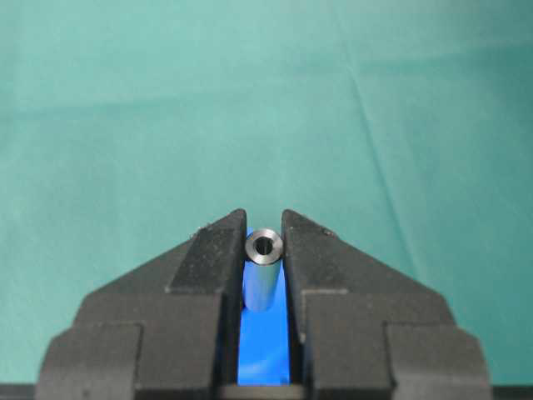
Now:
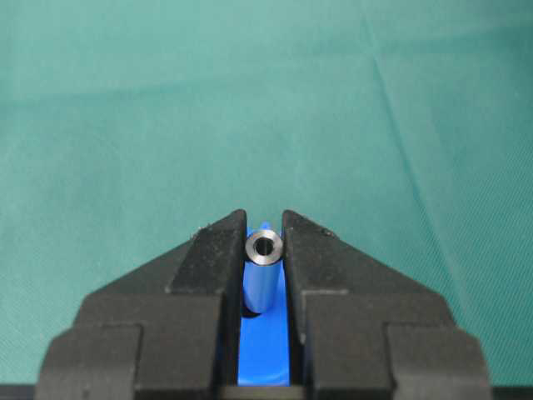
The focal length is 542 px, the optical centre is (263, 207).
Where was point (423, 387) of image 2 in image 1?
on the gripper
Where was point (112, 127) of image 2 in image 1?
[109, 137]
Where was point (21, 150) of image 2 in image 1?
[22, 157]
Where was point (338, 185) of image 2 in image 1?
[318, 196]
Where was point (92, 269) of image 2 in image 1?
[89, 271]
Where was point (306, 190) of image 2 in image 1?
[289, 200]
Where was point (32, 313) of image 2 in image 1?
[34, 311]
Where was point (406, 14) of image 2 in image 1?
[384, 36]
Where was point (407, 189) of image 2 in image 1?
[381, 200]
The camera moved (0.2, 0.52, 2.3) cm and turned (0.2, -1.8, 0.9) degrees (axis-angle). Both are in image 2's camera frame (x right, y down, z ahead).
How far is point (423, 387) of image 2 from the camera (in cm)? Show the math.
Same point in image 1: it moves with the camera, so can't triangulate
Depth by eye ≈ 7.9 cm
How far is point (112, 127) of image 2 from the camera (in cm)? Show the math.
Same point in image 1: (109, 137)
Lens distortion: small
With the camera's turn undone = (109, 137) rotated by (-0.2, 1.8, -0.9) degrees = (126, 142)
Parallax in y = 142 - 127 = 15 px
Pixels from centre = 142 - 207 = -65 px
Depth = (focal length × move down - pixels from centre × move ahead) / parallax = (542 × 0.52 - (-65) × 2.3) / 15 = (281.84 - (-149.5)) / 15 = 431.34 / 15 = 28.8 cm
